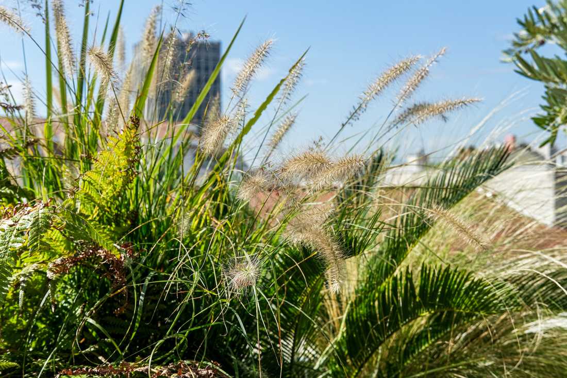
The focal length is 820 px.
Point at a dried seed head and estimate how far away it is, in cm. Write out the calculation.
Position in the image: (432, 111)
Edges: (395, 119), (481, 99)
Span in the image = √((481 − 395)² + (119 − 99)²) = 88 px
True span ≈ 12.0 cm
Distance = focal length × true span ÷ span in the image = 820 × 12.0 ÷ 88 = 111.8 cm
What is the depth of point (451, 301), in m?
1.193
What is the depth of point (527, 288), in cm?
135.0
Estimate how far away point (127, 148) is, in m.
0.996
